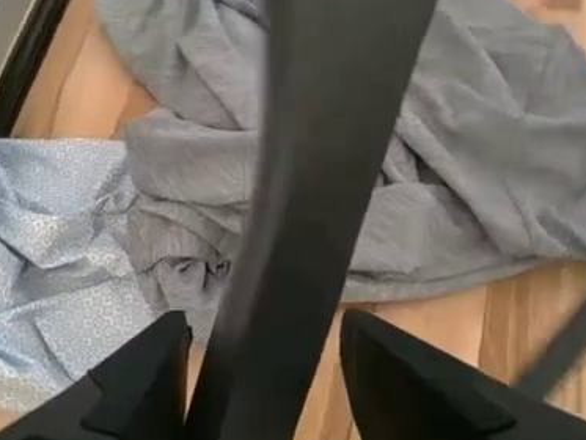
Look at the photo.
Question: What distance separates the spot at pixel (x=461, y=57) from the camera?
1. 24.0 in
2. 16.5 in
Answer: 2.

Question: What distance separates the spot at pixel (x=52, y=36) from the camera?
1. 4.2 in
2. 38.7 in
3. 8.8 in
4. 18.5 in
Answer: 4.

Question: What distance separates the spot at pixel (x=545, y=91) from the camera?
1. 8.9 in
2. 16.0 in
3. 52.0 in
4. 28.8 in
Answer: 2.

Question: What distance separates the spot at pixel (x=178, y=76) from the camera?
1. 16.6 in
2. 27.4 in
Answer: 1.

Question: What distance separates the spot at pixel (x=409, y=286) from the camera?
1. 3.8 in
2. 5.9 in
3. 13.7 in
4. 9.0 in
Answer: 3.

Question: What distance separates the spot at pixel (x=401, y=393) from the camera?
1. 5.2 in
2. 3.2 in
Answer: 2.

